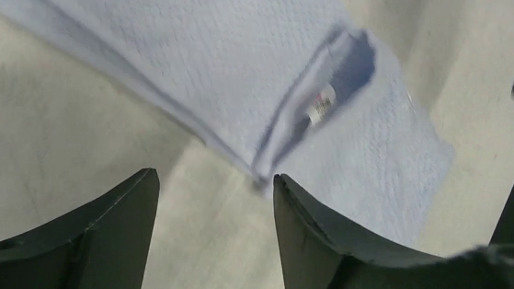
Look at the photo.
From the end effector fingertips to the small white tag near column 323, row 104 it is 12.2 centimetres.
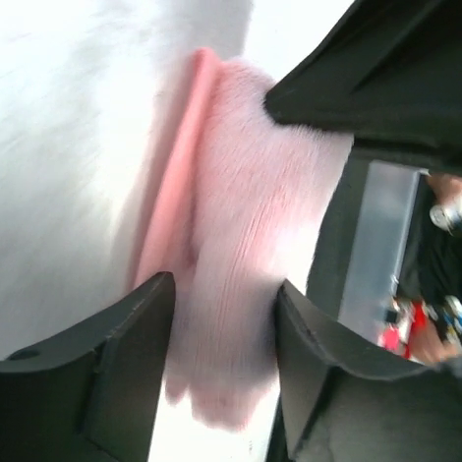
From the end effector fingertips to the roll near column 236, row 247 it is 1.9 centimetres.
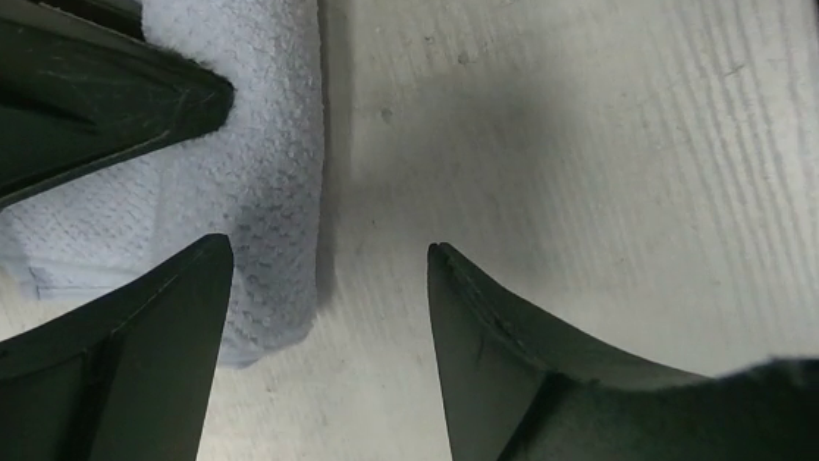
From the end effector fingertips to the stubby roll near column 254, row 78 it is 5.0 centimetres.
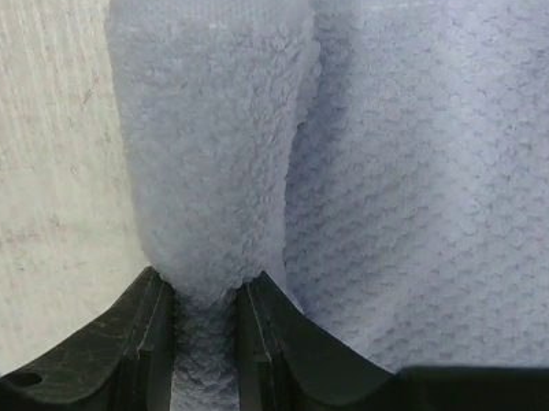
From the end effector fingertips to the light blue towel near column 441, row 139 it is 7.3 centimetres.
